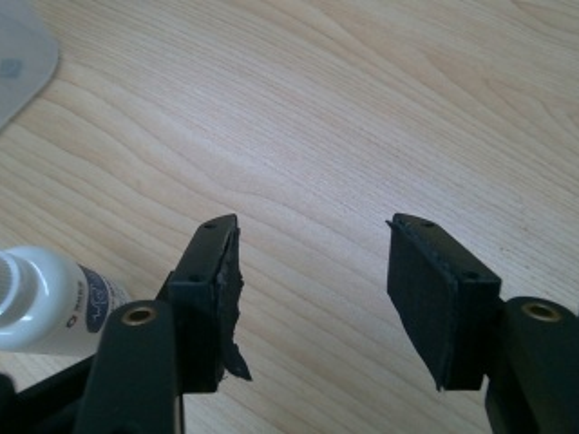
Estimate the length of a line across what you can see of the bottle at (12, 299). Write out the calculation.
Actual size ≈ 2.8 cm
Edge pixels: (7, 349), (18, 247)
Size in pixels = √((18 − 7)² + (349 − 247)²) = 103 px
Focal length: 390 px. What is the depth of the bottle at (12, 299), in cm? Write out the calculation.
Depth = focal length × actual size ÷ size in pixels = 390 × 2.8 ÷ 103 = 10.6 cm
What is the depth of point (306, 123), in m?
0.18
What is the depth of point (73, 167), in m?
0.18
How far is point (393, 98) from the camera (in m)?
0.19
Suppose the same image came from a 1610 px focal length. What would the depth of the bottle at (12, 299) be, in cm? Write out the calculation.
Depth = focal length × actual size ÷ size in pixels = 1610 × 2.8 ÷ 103 = 43.8 cm
